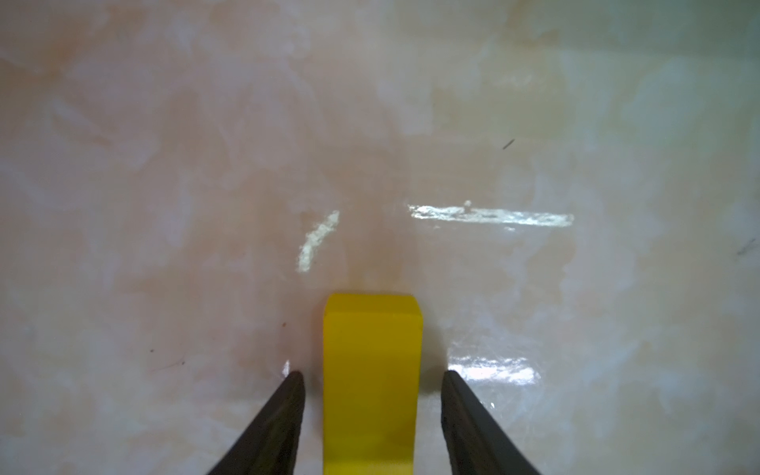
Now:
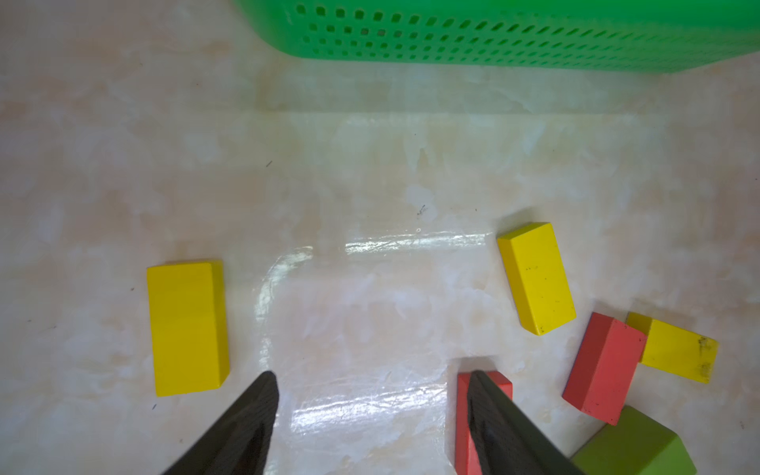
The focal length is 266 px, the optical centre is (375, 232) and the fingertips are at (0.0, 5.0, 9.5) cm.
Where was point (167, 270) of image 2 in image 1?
[361, 318]
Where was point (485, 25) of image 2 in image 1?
out of view
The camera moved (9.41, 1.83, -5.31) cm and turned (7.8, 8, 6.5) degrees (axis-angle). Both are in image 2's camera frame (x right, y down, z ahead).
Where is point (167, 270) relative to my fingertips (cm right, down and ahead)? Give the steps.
In image 1: (361, 318)
Lens distortion: small
Without the rotation = (361, 318) rotated by (-7.8, -8, -6.5) degrees = (334, 365)
Shift in x = 334 - 167 = 167 px
Pixels from centre = 334 - 375 = -41 px
Depth = (focal length * move right - pixels from centre * move ahead) / shift = (266 * 9.41 - (-41) * (-5.31)) / 167 = (2503.06 - 217.71) / 167 = 2285.35 / 167 = 13.7 cm
Right of the camera: about -10.7 cm
Down from the camera: about 1.8 cm
Offset = (right, down, depth) - fingertips = (-10.7, 1.8, 13.7) - (0.0, 5.0, 9.5) = (-10.7, -3.2, 4.2) cm
Between the fingers? no
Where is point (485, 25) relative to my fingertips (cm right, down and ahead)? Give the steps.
In image 1: out of view, so can't triangulate
Depth by eye: about 11.6 cm
Right of the camera: about 4.8 cm
Down from the camera: about -8.5 cm
Offset = (right, down, depth) - fingertips = (4.8, -8.5, 11.6) - (0.0, 5.0, 9.5) = (4.8, -13.5, 2.1) cm
Between the fingers? no
